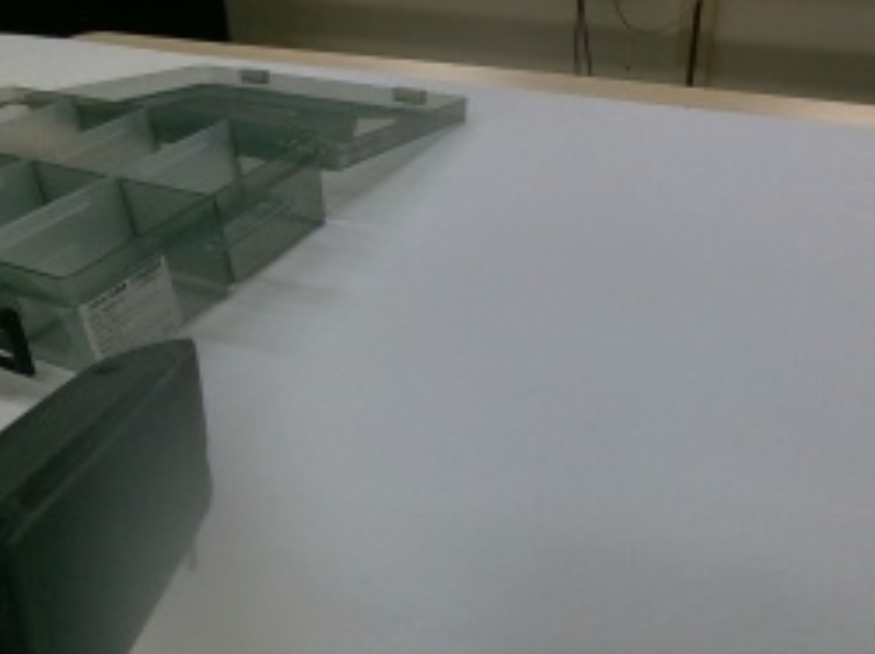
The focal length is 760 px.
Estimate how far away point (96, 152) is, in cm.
32.7
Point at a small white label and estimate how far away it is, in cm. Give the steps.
Position in the image: (131, 316)
Edge pixels: (86, 322), (173, 293)
Size in the image = sqrt((173 - 86)^2 + (322 - 293)^2) = 92 px
Actual size: about 3.1 cm
Distance = focal length * actual size / size in the image = 760 * 3.1 / 92 = 25.6 cm
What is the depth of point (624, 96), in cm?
53.0
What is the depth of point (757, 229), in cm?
32.0
